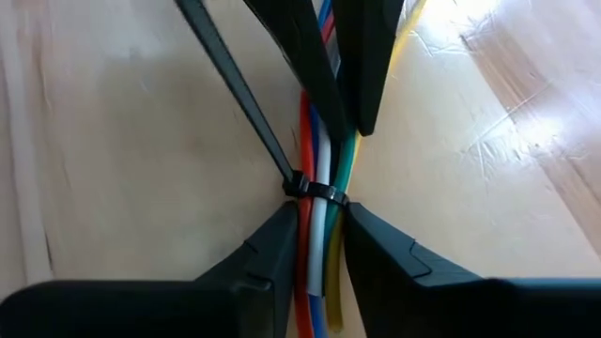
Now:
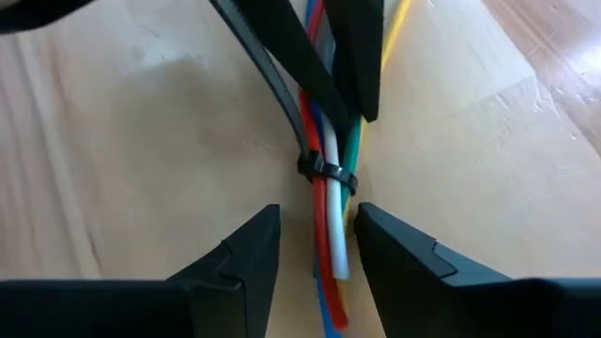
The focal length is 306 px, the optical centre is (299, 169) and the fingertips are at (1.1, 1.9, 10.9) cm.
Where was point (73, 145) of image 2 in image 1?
[43, 137]
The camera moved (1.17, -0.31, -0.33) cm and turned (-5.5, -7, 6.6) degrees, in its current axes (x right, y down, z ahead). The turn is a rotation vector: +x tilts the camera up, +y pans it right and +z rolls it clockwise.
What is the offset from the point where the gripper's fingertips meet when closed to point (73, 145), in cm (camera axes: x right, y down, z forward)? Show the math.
Same point in image 1: (43, 137)
Lens distortion: small
Corrected for the turn = (43, 137) rotated by (5.5, 7, -6.6) degrees = (95, 137)
Shift in x = 95 - 73 = 22 px
Pixels from centre = 95 - 299 = -204 px
Depth = (focal length * move right - pixels from centre * move ahead) / shift = (306 * 1.17 - (-204) * (-0.33)) / 22 = (358.02 - 67.32) / 22 = 290.7 / 22 = 13.2 cm
Right of the camera: about -9.9 cm
Down from the camera: about -1.0 cm
From the fingertips = (right, down, depth) - fingertips = (-9.9, -1.0, 13.2) - (1.1, 1.9, 10.9) = (-11.0, -2.9, 2.3) cm
Would closing now pinch that exact spot? no
